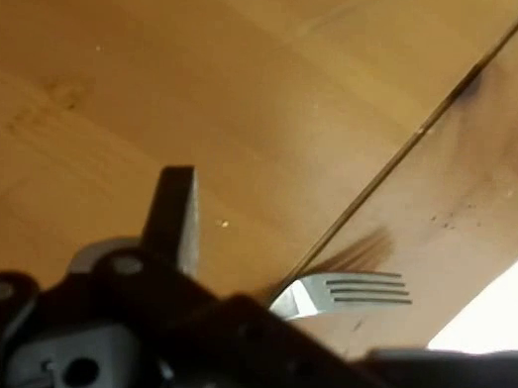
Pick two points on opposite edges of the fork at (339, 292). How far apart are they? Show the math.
Physical size ≈ 6.1 cm
Endpoints: (275, 300), (405, 284)
Apparent size = √((405 - 275)² + (300 - 284)²) = 131 px
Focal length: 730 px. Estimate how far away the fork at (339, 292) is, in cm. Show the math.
Depth = focal length × physical size / apparent size = 730 × 6.1 / 131 = 34.0 cm
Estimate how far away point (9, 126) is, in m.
0.31
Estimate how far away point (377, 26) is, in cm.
29.1
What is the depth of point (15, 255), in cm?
33.4
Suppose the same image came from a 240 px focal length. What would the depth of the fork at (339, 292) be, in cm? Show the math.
Depth = focal length × physical size / apparent size = 240 × 6.1 / 131 = 11.2 cm
